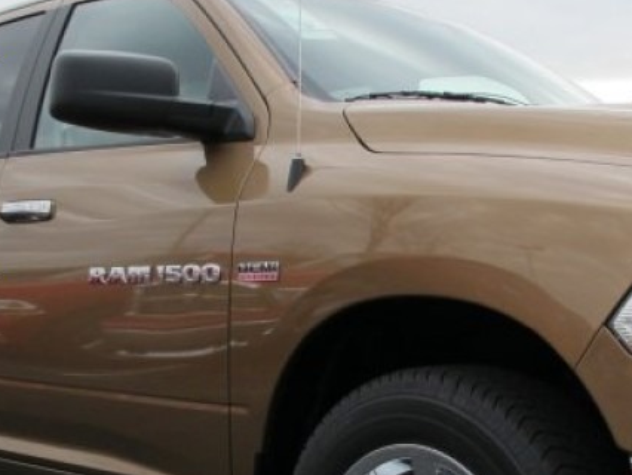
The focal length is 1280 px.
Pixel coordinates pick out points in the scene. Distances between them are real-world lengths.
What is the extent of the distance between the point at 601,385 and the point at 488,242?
14.9 inches

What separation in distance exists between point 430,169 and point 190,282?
73cm

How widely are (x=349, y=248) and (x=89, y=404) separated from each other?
1.04m

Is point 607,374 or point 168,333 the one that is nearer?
point 607,374

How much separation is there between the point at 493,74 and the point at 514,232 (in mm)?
1411

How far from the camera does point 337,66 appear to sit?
329 cm

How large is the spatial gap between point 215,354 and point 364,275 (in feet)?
1.73

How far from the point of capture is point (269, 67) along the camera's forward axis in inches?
127

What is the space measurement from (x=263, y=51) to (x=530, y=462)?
1407 millimetres

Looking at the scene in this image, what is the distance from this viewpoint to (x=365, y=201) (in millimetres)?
2728

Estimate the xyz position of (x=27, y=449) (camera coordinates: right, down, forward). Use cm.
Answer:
(-81, 60, 369)

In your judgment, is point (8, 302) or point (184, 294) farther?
point (8, 302)

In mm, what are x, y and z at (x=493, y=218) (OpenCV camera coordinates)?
(342, -36, 2465)

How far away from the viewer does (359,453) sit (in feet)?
8.63

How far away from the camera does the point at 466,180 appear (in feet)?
8.40

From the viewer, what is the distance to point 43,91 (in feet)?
13.2

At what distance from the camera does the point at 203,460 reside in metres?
3.11

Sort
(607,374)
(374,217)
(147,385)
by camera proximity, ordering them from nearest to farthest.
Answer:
(607,374), (374,217), (147,385)

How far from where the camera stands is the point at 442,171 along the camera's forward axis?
2620mm

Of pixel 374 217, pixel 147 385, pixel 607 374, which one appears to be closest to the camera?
pixel 607 374

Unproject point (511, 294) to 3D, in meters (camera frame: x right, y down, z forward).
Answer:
(0.37, 0.11, 2.39)

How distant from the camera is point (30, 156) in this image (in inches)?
152

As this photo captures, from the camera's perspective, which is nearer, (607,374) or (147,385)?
(607,374)
